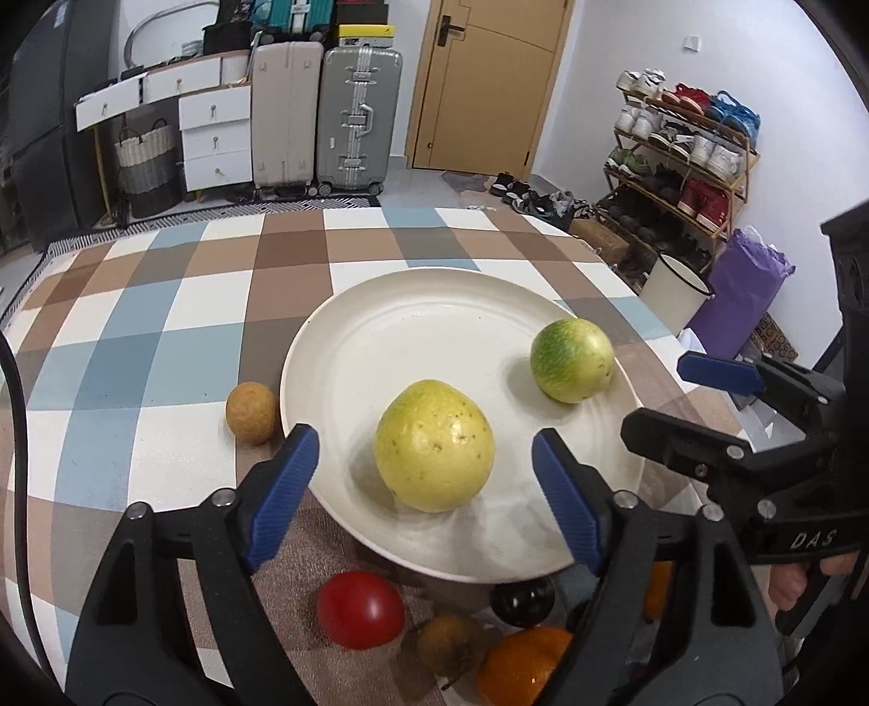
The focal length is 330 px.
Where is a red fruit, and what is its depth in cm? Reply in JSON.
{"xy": [360, 609], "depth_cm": 8.4}
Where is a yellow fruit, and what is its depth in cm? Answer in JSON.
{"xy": [435, 447], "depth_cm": 11.1}
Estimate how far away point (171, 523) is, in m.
0.057
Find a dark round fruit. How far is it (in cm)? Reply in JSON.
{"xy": [522, 600], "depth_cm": 9.6}
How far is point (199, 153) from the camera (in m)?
1.099
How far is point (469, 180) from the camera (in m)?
1.936
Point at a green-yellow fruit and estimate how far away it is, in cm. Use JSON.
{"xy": [572, 360], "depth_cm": 16.7}
